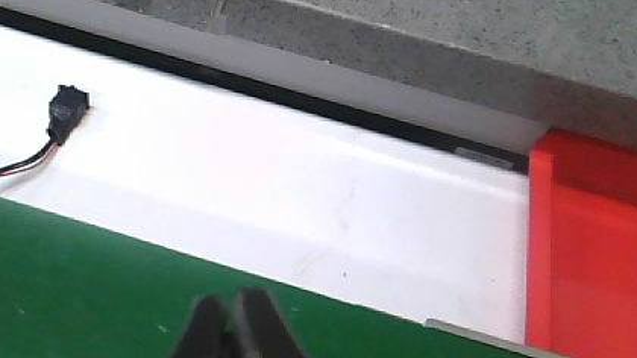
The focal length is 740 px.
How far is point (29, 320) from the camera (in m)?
0.33
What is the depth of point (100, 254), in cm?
35.0
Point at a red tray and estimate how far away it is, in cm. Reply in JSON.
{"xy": [622, 219], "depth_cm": 48.5}
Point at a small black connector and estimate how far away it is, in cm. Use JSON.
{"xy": [70, 103], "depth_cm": 48.9}
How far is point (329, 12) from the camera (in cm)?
44.4
